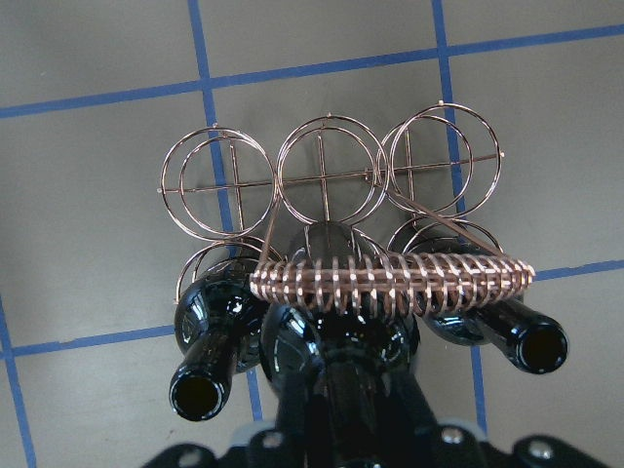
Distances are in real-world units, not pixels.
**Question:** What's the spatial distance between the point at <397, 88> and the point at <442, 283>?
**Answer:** 34.7 centimeters.

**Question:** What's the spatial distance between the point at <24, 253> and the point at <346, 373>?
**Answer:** 43.1 centimeters.

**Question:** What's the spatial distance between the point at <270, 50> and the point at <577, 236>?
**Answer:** 36.7 centimeters.

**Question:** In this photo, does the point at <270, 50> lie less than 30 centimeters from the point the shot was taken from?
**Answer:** Nope.

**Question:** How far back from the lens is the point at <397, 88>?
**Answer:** 44.8 centimeters.

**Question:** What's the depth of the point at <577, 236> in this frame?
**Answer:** 46.8 centimeters.

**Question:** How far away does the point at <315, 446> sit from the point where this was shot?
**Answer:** 11.8 centimeters.

